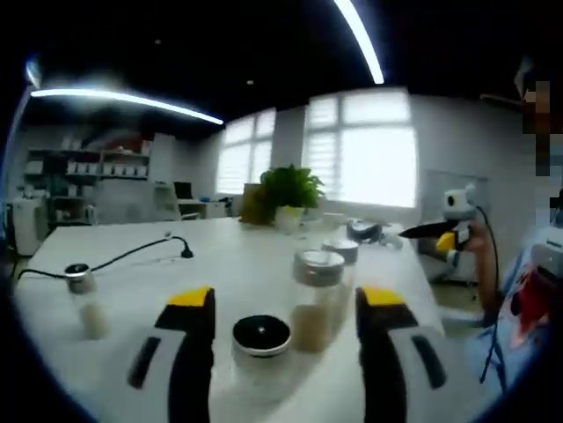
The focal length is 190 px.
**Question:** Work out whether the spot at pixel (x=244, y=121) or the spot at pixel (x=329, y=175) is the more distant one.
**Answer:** the spot at pixel (x=244, y=121)

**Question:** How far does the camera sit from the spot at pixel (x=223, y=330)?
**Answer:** 0.7 feet

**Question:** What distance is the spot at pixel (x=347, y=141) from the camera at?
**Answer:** 8.0 feet

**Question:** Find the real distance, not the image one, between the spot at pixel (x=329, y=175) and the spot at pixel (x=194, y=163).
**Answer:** 13.4 feet

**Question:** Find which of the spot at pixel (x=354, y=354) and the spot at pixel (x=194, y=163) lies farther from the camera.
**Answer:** the spot at pixel (x=194, y=163)

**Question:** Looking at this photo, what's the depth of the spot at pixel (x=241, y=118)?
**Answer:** 12.2 feet

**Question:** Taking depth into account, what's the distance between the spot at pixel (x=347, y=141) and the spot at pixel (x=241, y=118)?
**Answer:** 8.3 feet

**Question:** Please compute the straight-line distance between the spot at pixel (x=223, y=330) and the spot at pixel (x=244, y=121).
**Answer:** 13.6 feet

